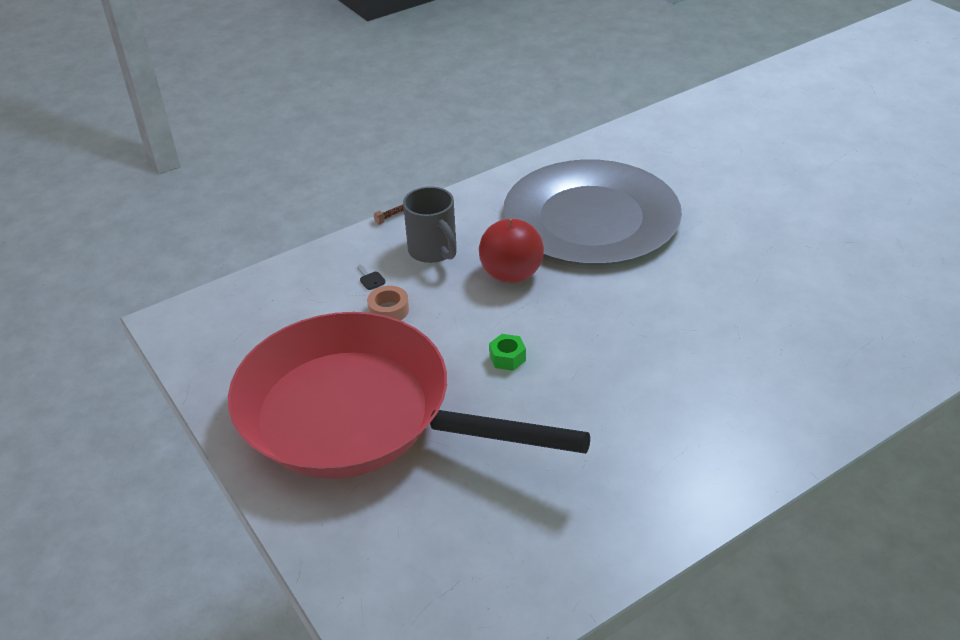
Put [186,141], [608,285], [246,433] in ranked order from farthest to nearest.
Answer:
[186,141]
[608,285]
[246,433]

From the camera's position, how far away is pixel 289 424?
1.134 metres

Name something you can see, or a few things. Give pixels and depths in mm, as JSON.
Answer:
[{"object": "nut", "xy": [507, 358], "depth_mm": 1180}]

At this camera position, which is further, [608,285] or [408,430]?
[608,285]

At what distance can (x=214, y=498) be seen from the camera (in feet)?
6.437

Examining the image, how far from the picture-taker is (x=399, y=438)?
111.3 cm

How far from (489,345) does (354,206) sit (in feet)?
5.074

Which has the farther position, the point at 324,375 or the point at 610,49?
the point at 610,49

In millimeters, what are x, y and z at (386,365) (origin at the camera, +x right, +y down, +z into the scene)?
(-110, 53, 1199)

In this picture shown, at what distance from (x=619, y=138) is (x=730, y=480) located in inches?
26.39

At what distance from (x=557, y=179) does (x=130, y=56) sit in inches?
61.66

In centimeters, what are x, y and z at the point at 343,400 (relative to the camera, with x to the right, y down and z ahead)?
(-15.5, 9.1, 115.9)

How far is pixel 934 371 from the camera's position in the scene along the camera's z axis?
1.168 metres

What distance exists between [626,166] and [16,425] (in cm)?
141.0

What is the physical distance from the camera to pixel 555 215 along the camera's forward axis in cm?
141.1

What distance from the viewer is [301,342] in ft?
3.944

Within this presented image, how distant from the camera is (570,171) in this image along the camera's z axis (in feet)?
4.845

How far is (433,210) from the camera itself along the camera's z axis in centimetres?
136.8
